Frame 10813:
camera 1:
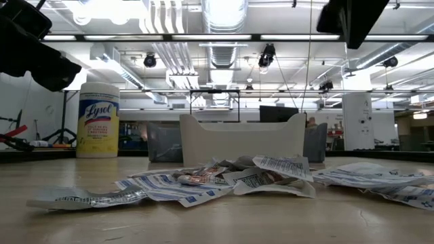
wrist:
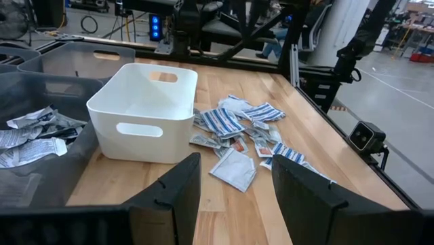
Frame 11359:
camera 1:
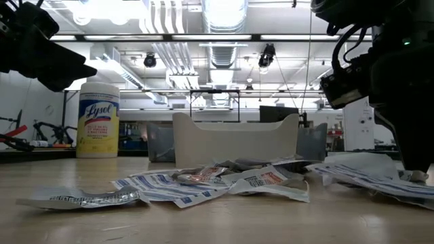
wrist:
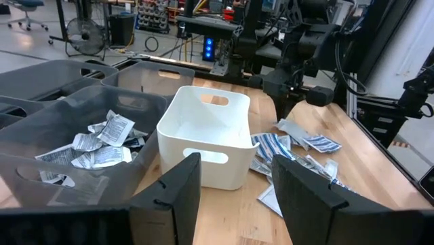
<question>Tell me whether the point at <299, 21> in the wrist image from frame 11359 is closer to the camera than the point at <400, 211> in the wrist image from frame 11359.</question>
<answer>Nope.</answer>
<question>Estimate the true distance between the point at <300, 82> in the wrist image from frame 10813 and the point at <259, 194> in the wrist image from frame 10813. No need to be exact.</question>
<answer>61 centimeters.</answer>
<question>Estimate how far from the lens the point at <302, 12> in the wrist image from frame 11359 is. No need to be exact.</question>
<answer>41 centimeters.</answer>
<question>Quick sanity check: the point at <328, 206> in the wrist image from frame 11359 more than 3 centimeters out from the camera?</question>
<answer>Yep.</answer>
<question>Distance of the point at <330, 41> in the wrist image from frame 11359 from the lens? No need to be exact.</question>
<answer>39 centimeters.</answer>
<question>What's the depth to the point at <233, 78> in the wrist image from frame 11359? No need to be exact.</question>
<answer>76 centimeters.</answer>
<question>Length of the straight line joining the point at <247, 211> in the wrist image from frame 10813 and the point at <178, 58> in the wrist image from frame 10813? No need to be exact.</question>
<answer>59 centimeters.</answer>
